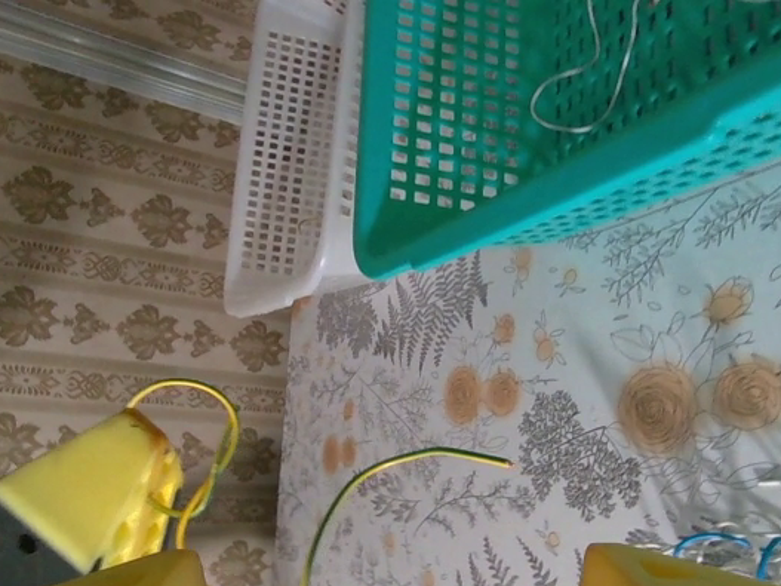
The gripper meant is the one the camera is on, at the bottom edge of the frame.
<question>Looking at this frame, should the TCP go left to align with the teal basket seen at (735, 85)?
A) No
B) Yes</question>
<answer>A</answer>
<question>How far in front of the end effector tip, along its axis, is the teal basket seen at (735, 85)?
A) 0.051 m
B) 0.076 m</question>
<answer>B</answer>
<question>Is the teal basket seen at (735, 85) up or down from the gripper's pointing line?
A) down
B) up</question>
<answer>B</answer>
